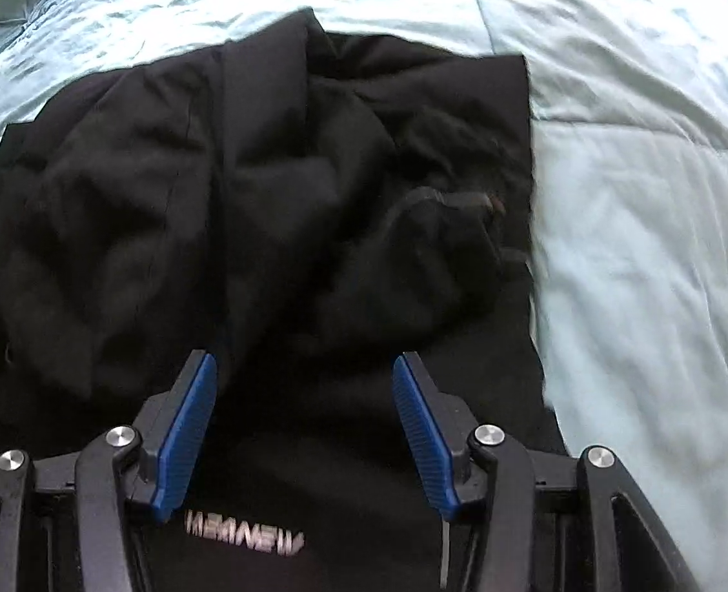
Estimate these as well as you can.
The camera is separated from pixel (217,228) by 16.6cm.
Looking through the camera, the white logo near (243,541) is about 15.8cm away.
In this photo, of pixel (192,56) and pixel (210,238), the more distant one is pixel (192,56).
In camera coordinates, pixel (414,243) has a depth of 17.3cm.
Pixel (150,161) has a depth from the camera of 17.0cm.
